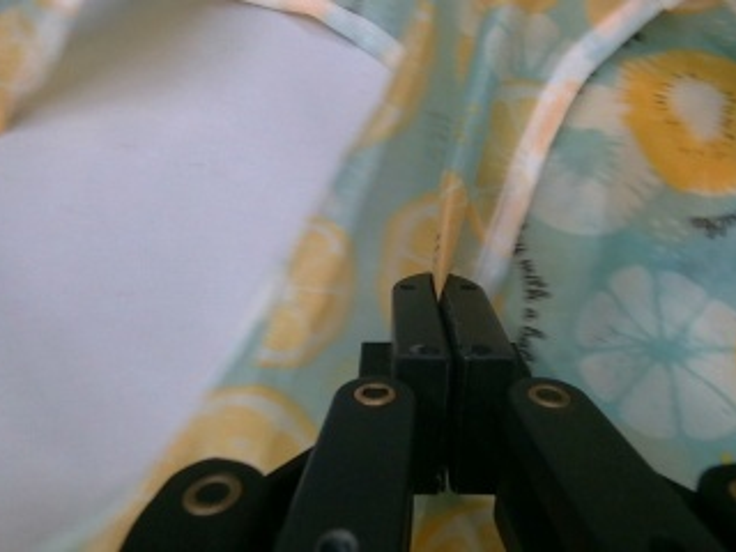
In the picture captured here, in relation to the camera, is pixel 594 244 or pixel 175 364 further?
pixel 175 364

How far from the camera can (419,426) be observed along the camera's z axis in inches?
2.96

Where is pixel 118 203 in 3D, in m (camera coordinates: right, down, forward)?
(-0.070, -0.020, 0.141)

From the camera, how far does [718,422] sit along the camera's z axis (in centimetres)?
8.4

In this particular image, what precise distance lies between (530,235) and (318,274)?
0.147 feet

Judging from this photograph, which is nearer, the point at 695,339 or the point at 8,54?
the point at 695,339

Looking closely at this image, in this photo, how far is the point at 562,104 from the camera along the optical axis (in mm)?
119

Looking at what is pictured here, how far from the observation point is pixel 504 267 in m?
0.10

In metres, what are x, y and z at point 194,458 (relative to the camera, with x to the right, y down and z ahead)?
(-0.032, 0.034, 0.092)

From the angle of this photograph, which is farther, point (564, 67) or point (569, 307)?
point (564, 67)

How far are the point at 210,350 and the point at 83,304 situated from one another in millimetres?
38

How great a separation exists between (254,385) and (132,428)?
0.133 feet

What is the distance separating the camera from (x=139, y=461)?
113mm

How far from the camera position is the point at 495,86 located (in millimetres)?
127

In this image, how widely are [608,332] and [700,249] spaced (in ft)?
0.08

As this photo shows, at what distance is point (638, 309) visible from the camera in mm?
93

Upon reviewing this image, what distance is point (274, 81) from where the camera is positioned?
152mm

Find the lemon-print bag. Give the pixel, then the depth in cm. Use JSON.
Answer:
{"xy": [686, 231], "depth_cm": 9.7}
